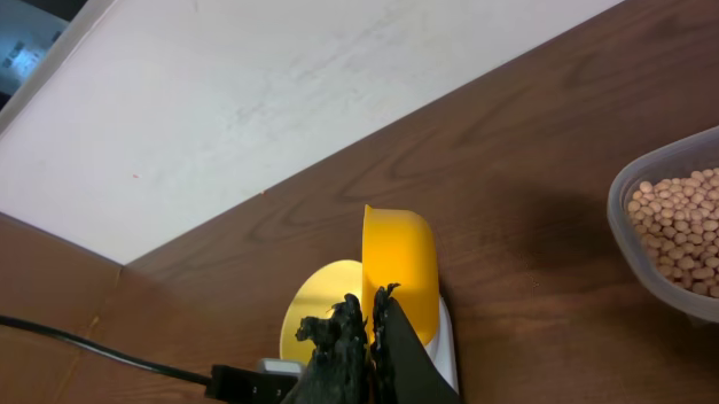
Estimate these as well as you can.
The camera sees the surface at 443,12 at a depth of 45.0 centimetres.
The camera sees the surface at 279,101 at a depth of 55.4 centimetres.
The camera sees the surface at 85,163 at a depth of 66.5 centimetres.
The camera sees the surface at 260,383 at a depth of 24.8 centimetres.
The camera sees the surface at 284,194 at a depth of 65.9 centimetres.
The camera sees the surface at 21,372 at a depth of 72.5 centimetres.
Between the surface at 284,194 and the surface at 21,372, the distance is 63.7 centimetres.
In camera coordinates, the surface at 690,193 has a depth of 24.2 centimetres.
